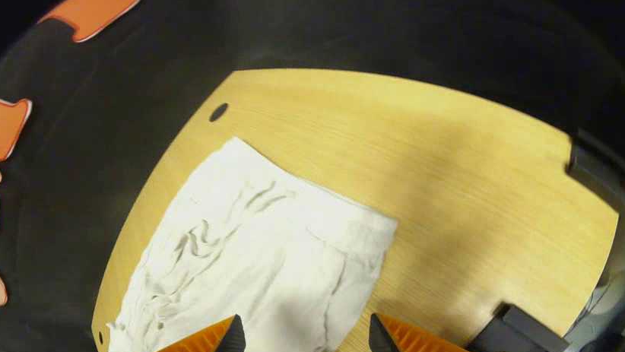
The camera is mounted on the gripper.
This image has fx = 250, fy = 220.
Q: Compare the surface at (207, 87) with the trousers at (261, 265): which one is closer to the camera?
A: The trousers at (261, 265).
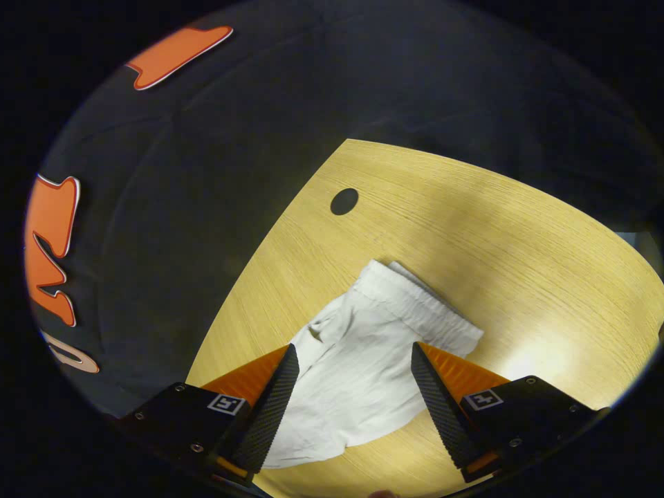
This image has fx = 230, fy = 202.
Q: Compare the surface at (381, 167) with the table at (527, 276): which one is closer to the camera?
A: The table at (527, 276).
